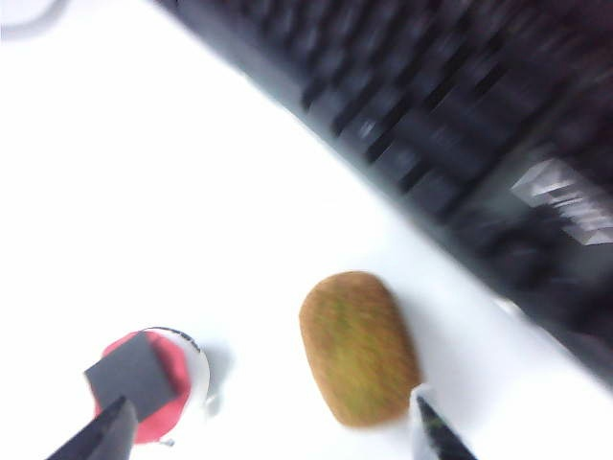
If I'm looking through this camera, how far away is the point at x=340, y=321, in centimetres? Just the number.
18.7
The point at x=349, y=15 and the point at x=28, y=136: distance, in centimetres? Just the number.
23.8
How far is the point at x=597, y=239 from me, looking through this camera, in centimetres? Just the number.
18.9
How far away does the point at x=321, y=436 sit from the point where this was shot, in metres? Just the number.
0.227
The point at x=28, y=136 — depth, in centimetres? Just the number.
30.9
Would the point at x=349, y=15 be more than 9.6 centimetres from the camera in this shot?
Yes
